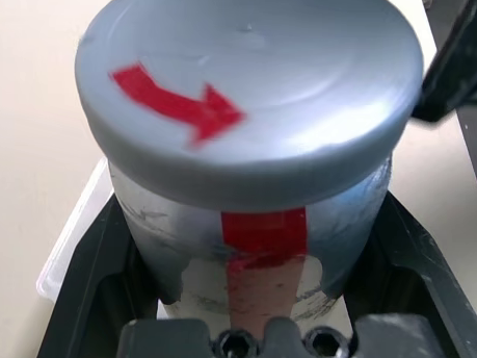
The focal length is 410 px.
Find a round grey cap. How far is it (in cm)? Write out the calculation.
Position in the image: (247, 86)
Endpoints: (76, 77), (418, 93)
Apparent size = √((418 − 76)² + (93 − 77)²) = 342 px
Real size ≈ 5.7 cm
Distance = focal length × real size / apparent size = 410 × 5.7 / 342 = 6.8 cm
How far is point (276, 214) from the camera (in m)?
0.068
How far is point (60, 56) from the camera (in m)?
0.403
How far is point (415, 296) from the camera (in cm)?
8.5
